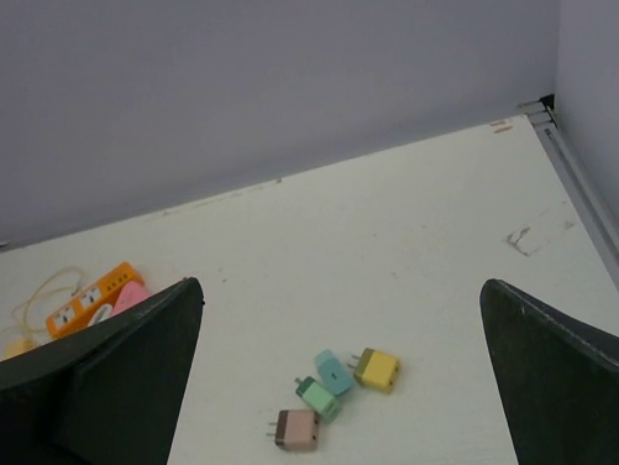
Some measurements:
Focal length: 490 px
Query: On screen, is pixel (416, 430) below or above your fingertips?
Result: Pixel (416, 430) appears below the fingertips in the photo.
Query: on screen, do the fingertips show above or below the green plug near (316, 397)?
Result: In the image, the fingertips are above the green plug near (316, 397).
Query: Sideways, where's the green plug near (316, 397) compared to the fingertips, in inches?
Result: Maybe 1.2 in to the left.
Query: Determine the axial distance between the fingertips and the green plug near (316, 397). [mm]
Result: About 131 mm, forward only.
